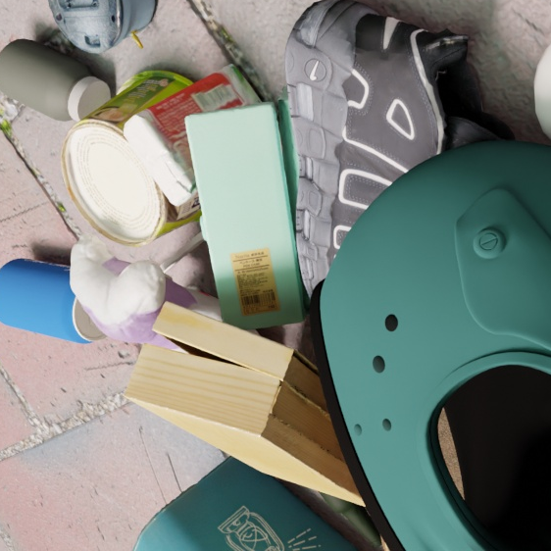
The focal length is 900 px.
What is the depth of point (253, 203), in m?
0.67
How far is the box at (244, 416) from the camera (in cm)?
73.7
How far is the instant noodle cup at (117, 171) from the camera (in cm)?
78.5
